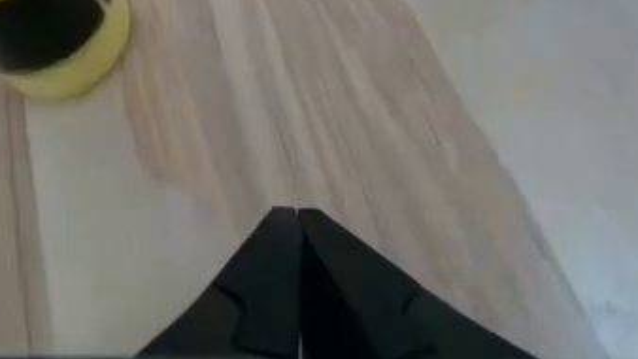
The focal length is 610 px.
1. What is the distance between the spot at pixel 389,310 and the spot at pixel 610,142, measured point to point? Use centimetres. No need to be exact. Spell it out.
seven centimetres
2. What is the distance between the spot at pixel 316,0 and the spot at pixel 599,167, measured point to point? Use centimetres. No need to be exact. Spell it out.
seven centimetres
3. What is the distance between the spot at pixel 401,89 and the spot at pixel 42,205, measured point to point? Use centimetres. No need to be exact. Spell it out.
eight centimetres
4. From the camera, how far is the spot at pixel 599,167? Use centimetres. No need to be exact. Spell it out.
eleven centimetres
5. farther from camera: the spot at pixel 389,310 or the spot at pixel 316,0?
the spot at pixel 316,0
